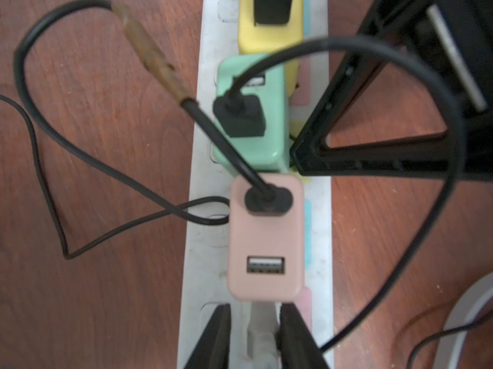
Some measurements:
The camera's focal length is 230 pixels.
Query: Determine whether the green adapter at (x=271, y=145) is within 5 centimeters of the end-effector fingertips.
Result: No.
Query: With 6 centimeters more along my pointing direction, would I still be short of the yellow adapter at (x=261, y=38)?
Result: No.
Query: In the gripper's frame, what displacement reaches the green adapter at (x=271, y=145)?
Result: Right by 0.4 centimeters; up by 6.2 centimeters; forward by 1.2 centimeters.
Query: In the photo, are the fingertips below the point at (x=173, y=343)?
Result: No.
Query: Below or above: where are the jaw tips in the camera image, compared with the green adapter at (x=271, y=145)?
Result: Below.
